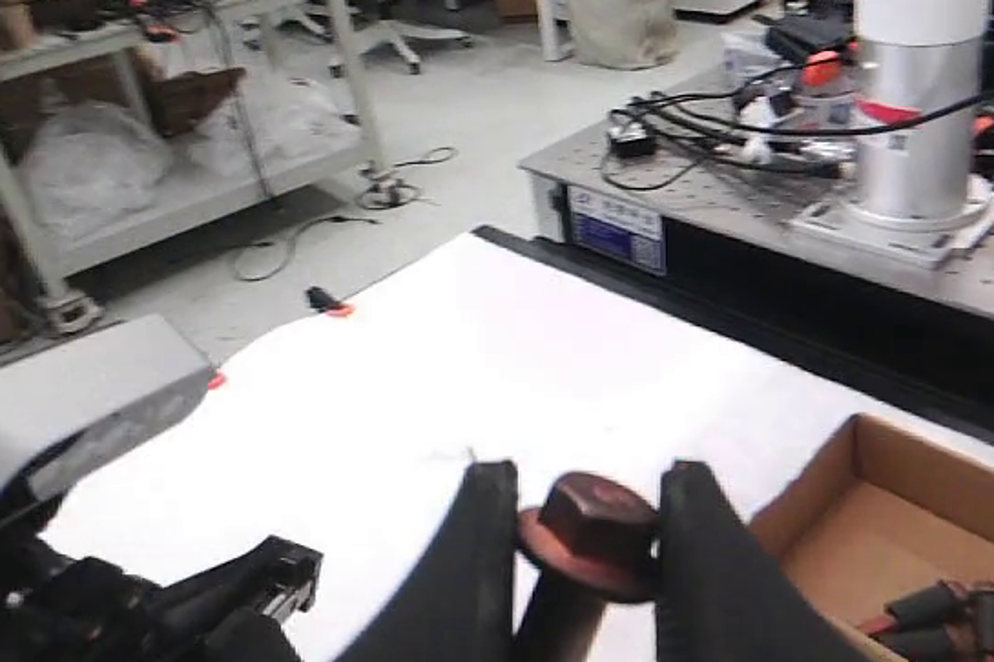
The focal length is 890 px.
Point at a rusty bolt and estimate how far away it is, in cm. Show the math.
Pixel: (595, 531)
Endpoints: (575, 581), (616, 483)
Size in the image = sqrt((616 - 575)**2 + (581 - 483)**2) = 106 px
True size ~ 1.2 cm
Distance = focal length * true size / size in the image = 890 * 1.2 / 106 = 10.1 cm
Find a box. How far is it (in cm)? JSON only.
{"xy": [887, 515], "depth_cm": 56.0}
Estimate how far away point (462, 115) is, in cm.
335.1
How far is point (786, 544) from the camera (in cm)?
52.8
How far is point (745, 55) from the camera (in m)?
1.06
